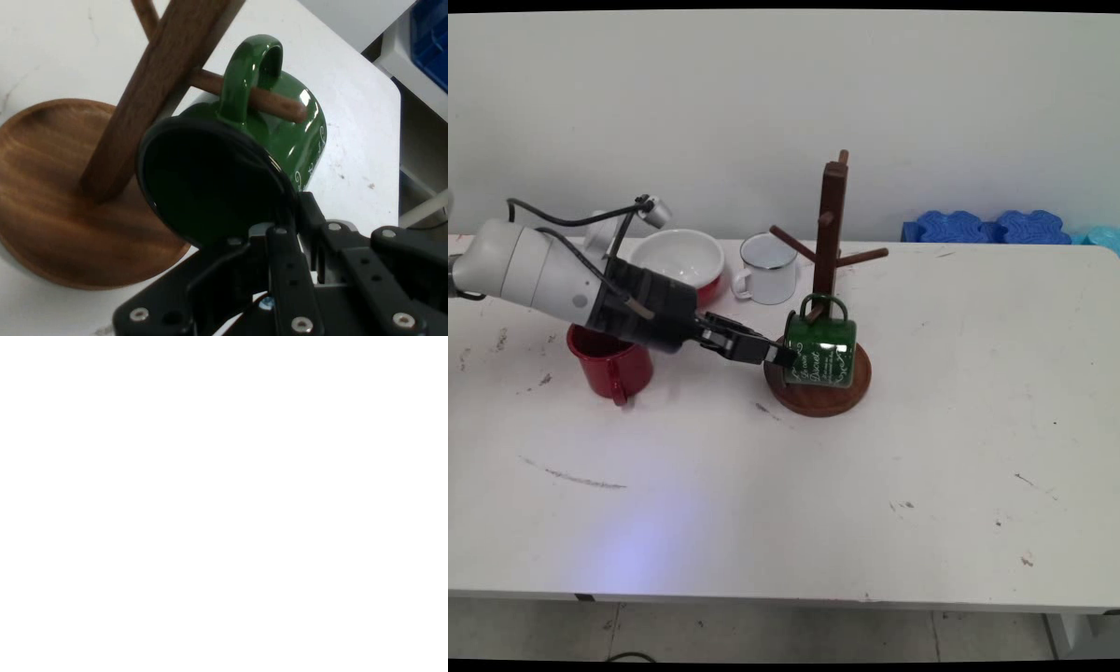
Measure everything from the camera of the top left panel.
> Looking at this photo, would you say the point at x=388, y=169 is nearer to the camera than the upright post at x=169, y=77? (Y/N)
N.
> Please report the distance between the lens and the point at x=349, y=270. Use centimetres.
11.6 centimetres.
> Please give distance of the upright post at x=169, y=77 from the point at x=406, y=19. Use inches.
51.4 inches.
